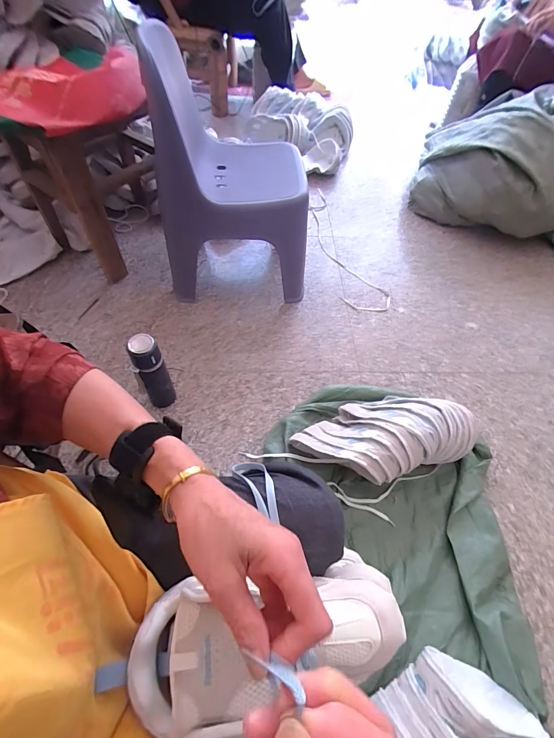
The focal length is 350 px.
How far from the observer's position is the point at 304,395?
3.107 ft

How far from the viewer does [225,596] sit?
8.68 inches

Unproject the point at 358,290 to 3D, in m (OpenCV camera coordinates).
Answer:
(0.273, -0.264, 1.169)

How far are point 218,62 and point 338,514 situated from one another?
1632 mm

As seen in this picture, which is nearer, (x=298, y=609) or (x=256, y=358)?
(x=298, y=609)

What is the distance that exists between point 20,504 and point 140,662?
0.163m

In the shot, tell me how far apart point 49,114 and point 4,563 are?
81.6cm

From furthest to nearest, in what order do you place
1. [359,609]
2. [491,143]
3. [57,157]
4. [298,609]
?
[491,143], [57,157], [359,609], [298,609]

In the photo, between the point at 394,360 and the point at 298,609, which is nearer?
the point at 298,609

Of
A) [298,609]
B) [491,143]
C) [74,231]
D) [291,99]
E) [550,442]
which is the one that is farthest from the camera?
[291,99]

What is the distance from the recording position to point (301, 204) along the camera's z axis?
86.8cm

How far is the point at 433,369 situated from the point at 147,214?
3.511 feet

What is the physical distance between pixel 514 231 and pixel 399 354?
32.09 inches

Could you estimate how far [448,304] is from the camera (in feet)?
3.836

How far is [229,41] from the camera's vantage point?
3.904 ft

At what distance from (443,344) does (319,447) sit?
59.0 cm

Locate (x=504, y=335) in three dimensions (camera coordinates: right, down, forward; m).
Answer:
(0.734, -0.109, 1.127)

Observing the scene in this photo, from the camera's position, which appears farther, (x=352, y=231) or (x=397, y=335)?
(x=352, y=231)

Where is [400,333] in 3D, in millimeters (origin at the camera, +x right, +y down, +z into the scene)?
(387, -113, 1097)

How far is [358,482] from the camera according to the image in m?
0.815

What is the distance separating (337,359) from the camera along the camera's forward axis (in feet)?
3.357

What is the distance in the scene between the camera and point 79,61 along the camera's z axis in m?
0.896

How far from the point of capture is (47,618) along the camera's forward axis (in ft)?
0.770
